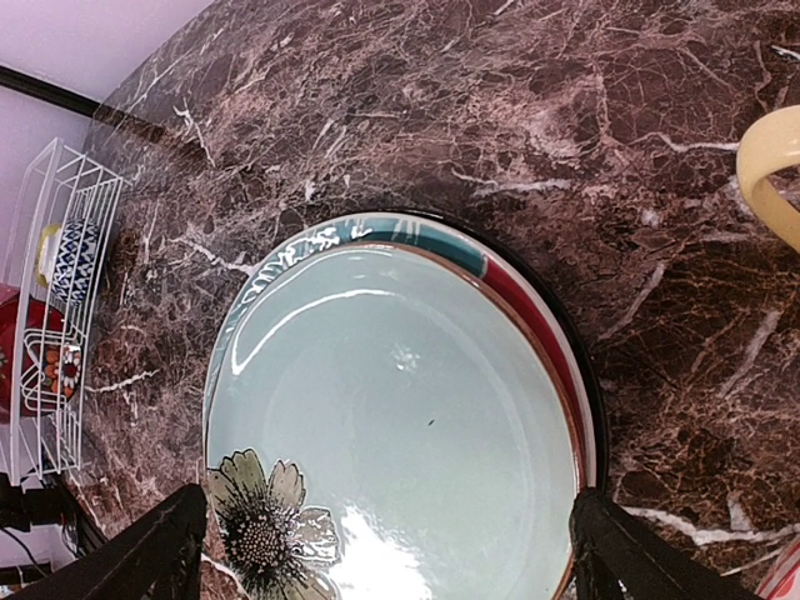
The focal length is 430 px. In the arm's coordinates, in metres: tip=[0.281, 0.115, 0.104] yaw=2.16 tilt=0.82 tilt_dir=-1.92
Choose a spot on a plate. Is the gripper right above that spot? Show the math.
Plate: at (401, 413)
Going straight down, the gripper lands at: (480, 471)
Error right in the image ≈ -0.034 m
Error up in the image ≈ 0.021 m
Image right, in the arm's axes = (cos(yaw), sin(yaw)) = (cos(2.16), sin(2.16)) = (-0.556, 0.831)
Image up, in the arm's axes = (-sin(yaw), cos(yaw)) = (-0.831, -0.556)
Move = error right × image right + error up × image up = -0.034 × (-0.556, 0.831) + 0.021 × (-0.831, -0.556) = (0.001, -0.040) m
Target = tip + move = (0.281, 0.115) + (0.001, -0.040) = (0.282, 0.075) m
Length of the move = √(0.001² + (-0.040)²) = 0.040 m
Lined up (within 0.02 m)? 0.040 ≥ 0.02, so no
